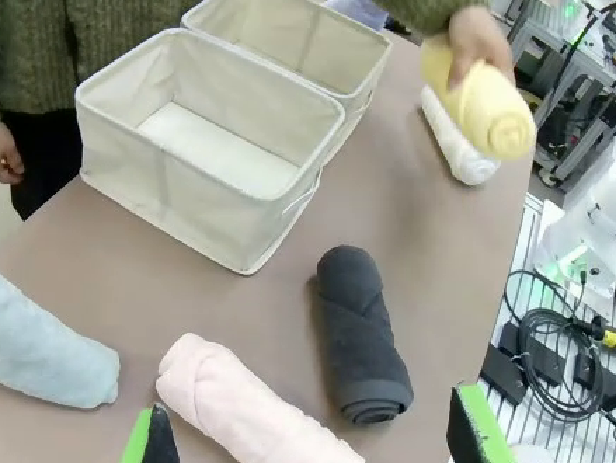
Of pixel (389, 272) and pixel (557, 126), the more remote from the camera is pixel (557, 126).
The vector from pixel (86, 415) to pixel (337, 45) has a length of 69 centimetres.
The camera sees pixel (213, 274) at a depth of 61 centimetres.
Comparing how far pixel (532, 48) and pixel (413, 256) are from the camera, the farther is pixel (532, 48).
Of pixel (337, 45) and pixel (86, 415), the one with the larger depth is pixel (337, 45).
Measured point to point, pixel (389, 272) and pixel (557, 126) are 253 centimetres apart.
